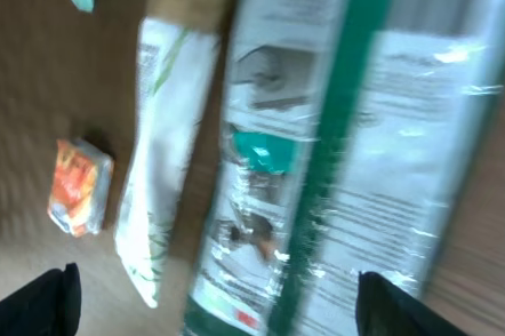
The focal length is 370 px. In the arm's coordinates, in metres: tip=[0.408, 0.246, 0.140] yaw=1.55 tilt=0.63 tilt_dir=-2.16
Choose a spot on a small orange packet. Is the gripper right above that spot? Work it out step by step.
Small orange packet: pixel (82, 169)
Spot straight below the gripper: (331, 200)
Offset right in the picture ≈ -0.191 m
Offset up in the picture ≈ 0.003 m
Picture right, in the arm's axes = (cos(yaw), sin(yaw)) = (cos(1.55), sin(1.55)) = (0.021, 1.000)
Picture up, in the arm's axes = (-sin(yaw), cos(yaw)) = (-1.000, 0.021)
Move = offset right · picture right + offset up · picture up = -0.191 · (0.021, 1.000) + 0.003 · (-1.000, 0.021) = (-0.007, -0.191) m
Goal = tip + move = (0.408, 0.246) + (-0.007, -0.191) = (0.401, 0.055) m
Distance to move = √((-0.007)² + (-0.191)²) = 0.191 m
Lined up (within 0.02 m)? 0.191 ≥ 0.02, so no
